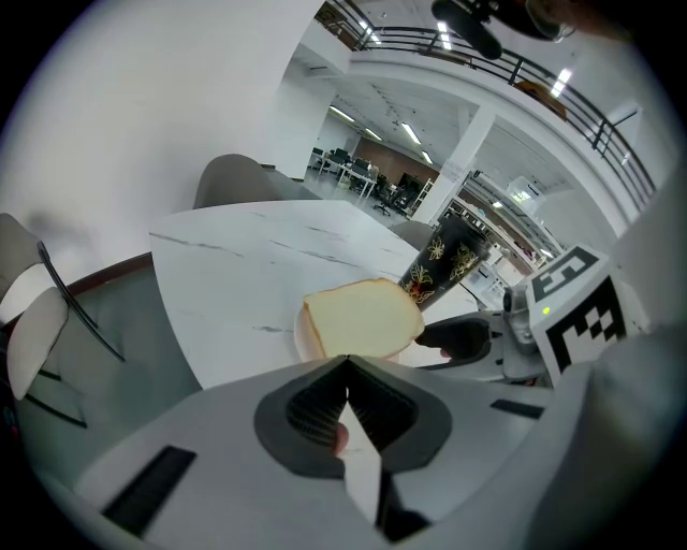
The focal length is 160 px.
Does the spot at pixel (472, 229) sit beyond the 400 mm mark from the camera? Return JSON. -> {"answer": false}
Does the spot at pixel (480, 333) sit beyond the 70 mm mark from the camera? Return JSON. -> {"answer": true}
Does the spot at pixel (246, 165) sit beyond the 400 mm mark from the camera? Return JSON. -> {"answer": true}
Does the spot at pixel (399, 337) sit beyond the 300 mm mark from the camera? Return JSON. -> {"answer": false}
